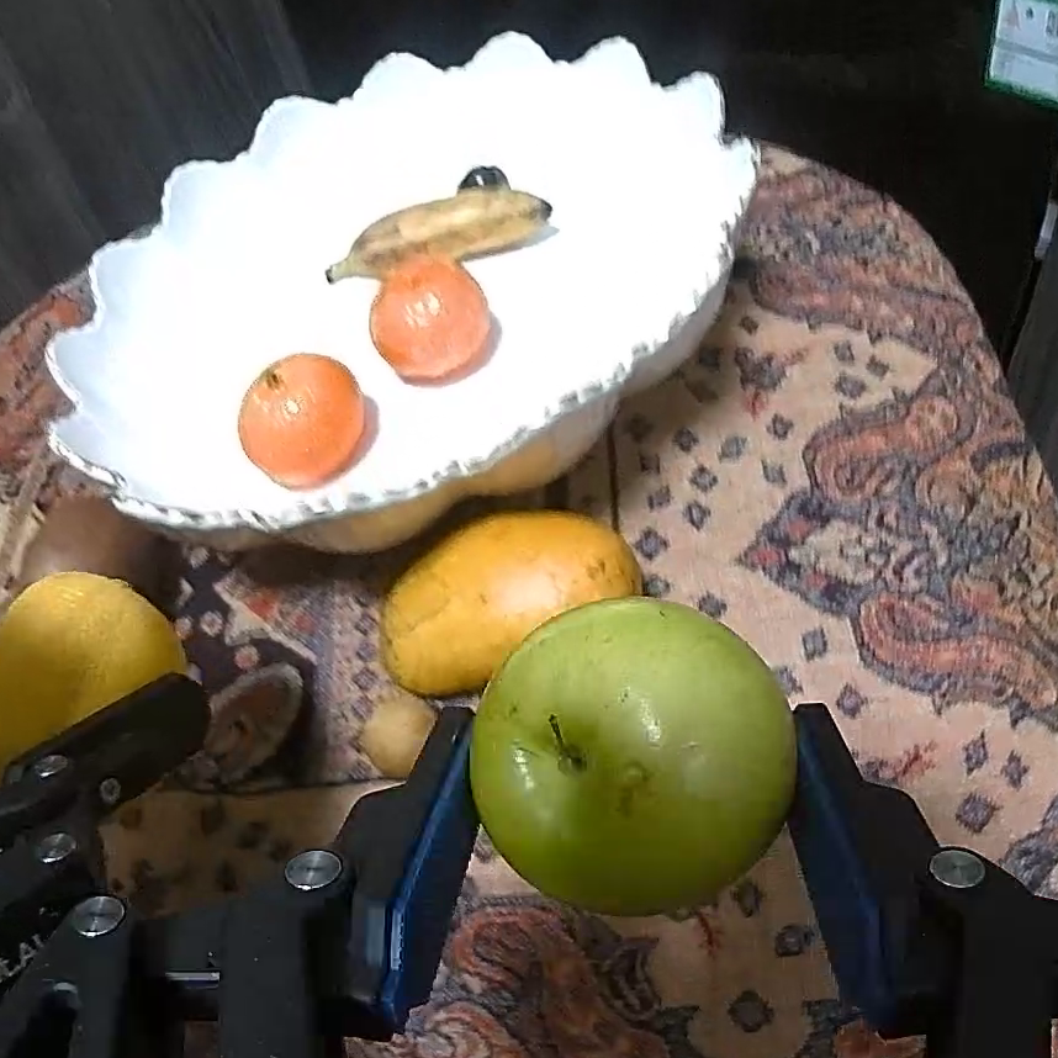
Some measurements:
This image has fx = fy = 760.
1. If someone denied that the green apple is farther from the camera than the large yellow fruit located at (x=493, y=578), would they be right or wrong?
right
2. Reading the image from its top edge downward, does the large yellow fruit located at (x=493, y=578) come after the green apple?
no
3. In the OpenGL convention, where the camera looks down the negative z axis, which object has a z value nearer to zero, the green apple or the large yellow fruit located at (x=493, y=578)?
the green apple
